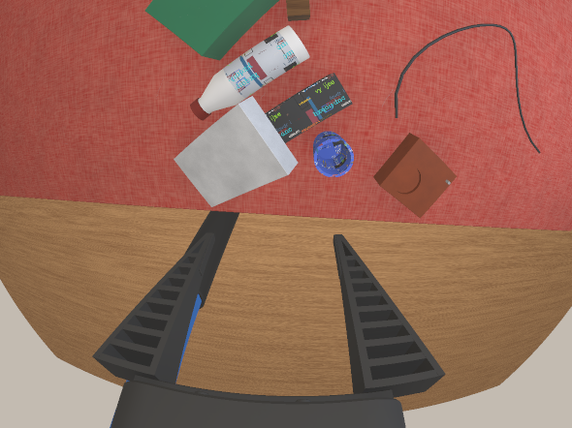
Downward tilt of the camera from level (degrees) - 61 degrees
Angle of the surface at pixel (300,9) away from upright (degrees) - 90 degrees
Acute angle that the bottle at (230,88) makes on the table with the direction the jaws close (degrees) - 33 degrees
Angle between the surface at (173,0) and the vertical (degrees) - 90 degrees
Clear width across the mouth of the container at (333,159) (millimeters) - 42 mm
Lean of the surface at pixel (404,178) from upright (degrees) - 90 degrees
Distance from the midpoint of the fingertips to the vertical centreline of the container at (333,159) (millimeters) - 59 mm
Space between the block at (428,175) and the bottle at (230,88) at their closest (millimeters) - 181 mm
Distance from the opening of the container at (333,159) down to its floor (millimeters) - 62 mm
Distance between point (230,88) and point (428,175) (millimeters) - 297 mm
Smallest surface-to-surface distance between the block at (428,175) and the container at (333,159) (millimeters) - 63 mm
